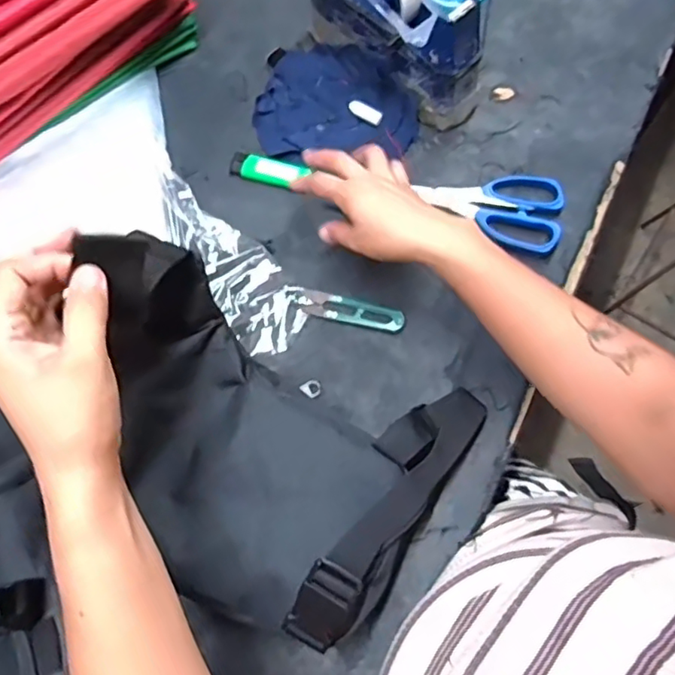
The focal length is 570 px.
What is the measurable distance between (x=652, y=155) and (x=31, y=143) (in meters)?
1.408

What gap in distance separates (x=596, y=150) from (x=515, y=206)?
0.370 ft

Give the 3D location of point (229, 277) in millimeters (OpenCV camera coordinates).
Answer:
(-99, -56, 525)

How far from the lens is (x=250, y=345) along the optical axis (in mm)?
503

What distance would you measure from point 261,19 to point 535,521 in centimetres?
59.5

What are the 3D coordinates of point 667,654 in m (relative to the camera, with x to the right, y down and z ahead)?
(0.125, 0.119, 0.220)

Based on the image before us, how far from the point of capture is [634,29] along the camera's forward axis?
61.9 centimetres

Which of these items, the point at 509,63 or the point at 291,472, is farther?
the point at 509,63

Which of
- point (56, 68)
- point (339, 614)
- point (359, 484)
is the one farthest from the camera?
point (56, 68)

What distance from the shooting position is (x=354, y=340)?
0.502m

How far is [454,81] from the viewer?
52.9 cm

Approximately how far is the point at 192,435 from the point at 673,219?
131.3cm

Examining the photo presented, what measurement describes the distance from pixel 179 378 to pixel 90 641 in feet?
0.610

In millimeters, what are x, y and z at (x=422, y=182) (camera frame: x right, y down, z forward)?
(85, -156, 562)

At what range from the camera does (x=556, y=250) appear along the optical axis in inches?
20.47

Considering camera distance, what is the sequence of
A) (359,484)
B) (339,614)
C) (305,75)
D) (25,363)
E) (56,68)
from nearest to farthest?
(25,363) < (339,614) < (359,484) < (56,68) < (305,75)

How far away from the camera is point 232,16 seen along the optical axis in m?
0.650

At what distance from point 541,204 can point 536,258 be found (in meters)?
0.059

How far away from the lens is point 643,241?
137.2 cm

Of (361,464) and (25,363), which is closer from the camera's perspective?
(25,363)

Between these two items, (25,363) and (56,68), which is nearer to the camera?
(25,363)

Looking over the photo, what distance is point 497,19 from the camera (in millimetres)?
628

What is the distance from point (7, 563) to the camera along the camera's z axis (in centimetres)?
37.5
